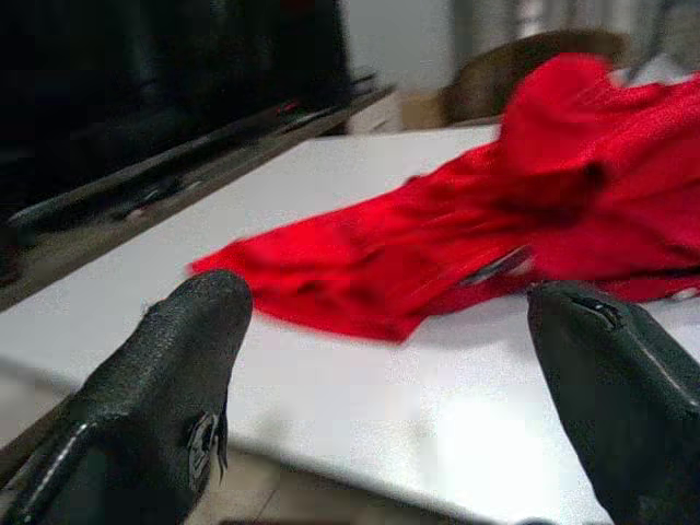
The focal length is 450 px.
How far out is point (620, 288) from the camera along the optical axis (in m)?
0.312

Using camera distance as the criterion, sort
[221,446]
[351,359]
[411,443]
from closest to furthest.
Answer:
[221,446] < [411,443] < [351,359]

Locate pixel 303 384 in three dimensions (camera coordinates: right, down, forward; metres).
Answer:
(-0.034, 0.083, 0.305)

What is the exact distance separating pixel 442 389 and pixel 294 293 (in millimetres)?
165

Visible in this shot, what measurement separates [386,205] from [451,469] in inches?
12.29

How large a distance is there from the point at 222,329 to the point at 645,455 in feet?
0.236

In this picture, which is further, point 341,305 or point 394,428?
point 341,305

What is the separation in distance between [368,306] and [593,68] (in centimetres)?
22.6

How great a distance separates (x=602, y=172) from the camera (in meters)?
0.280

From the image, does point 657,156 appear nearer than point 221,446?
No

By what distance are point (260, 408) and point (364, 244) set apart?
176 mm

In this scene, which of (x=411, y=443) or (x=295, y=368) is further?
(x=295, y=368)

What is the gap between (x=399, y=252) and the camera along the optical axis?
338 millimetres

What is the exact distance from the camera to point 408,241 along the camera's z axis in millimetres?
340

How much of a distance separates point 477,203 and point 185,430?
0.305 meters

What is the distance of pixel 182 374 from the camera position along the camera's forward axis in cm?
6.7

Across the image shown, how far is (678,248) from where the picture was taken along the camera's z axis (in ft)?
0.953

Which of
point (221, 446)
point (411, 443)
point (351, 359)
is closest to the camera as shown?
point (221, 446)

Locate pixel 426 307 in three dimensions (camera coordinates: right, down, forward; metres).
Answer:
(0.054, 0.034, 0.331)

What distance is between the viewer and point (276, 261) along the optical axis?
43.3cm

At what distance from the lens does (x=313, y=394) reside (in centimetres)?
29.5

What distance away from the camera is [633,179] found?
0.978 ft

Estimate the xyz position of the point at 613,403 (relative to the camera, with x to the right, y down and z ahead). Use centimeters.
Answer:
(4.1, 2.2, 7.1)
